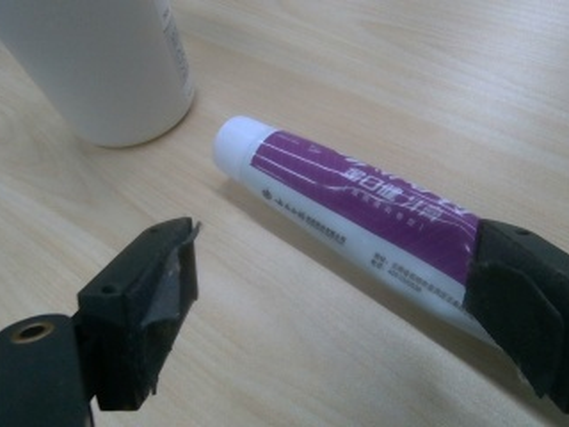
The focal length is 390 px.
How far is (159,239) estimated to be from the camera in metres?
0.084

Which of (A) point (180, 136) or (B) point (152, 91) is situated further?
(A) point (180, 136)

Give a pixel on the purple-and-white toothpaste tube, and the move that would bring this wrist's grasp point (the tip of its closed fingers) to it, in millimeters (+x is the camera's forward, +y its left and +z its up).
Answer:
[347, 200], offset (26, -10, 11)

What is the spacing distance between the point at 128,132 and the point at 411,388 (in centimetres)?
17.0

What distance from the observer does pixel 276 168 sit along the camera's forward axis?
151mm

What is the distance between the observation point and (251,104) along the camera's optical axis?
8.47 inches

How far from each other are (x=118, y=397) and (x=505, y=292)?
78 mm

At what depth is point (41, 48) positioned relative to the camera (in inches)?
6.16

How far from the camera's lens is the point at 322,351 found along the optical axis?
0.448ft

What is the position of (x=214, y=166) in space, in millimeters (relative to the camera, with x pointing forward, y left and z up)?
(192, 34, 23)

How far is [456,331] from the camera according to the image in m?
0.135

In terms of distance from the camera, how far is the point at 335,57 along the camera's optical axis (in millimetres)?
231

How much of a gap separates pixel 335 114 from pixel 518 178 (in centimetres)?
9.2

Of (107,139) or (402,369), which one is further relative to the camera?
(107,139)

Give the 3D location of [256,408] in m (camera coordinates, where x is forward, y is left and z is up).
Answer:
(0.129, 0.009, -0.065)

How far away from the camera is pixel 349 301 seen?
0.478ft

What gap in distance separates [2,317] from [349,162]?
152 millimetres
